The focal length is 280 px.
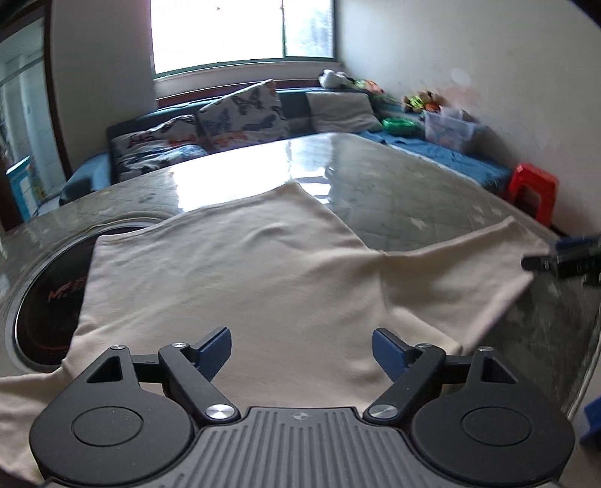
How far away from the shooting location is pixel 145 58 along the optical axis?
4.288ft

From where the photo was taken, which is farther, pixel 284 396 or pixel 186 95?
pixel 186 95

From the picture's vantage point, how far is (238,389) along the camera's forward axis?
148mm

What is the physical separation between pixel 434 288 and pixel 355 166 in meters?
0.306

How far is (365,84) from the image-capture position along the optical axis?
2.202 meters

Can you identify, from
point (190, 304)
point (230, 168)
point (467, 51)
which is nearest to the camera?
point (190, 304)

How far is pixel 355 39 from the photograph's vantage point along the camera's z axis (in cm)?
219.8

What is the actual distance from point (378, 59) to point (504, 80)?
4.343ft

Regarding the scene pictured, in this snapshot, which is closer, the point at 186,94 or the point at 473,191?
the point at 473,191

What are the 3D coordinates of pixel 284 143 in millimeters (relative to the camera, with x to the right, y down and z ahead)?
(-41, -272, 585)

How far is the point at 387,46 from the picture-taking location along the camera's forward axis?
6.317ft

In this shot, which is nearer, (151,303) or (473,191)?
(151,303)

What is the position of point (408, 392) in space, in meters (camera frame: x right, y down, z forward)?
(0.030, 0.036, 0.069)

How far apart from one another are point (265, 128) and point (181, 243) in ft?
5.849

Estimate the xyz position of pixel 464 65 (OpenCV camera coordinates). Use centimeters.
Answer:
(121.6, -149.6, 142.1)

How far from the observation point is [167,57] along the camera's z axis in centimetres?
184.1

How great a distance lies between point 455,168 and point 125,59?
7.431 feet

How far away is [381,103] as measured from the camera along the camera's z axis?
85.21 inches

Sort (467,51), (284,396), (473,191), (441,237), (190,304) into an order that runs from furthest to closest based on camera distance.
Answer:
(467,51) > (473,191) > (441,237) > (190,304) > (284,396)

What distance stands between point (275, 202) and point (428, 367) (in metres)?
0.288

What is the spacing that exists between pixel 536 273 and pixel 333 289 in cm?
23.1

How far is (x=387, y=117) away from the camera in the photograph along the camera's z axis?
214.4cm

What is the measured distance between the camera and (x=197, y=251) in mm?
265
